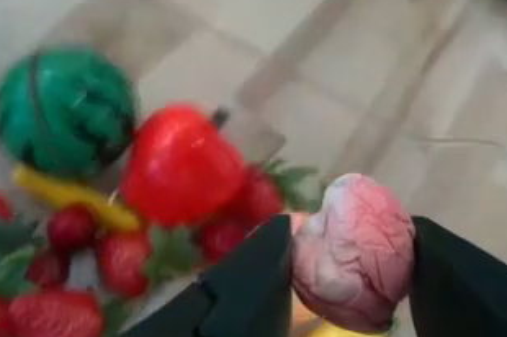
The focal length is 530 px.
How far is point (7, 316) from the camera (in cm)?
20.6
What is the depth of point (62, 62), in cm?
22.8
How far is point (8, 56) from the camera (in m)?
0.280
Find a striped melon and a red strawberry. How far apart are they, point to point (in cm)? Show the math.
Striped melon: pixel (64, 98), depth ≈ 22.2 cm
Red strawberry: pixel (58, 314), depth ≈ 20.9 cm
Gap in the image plane ≈ 8.7 cm
Depth gap = 22.2 - 20.9 = 1.3 cm
Straight-line distance = √(gap in the image plane² + depth gap²) = √(8.7² + 1.3²) = 8.8 cm
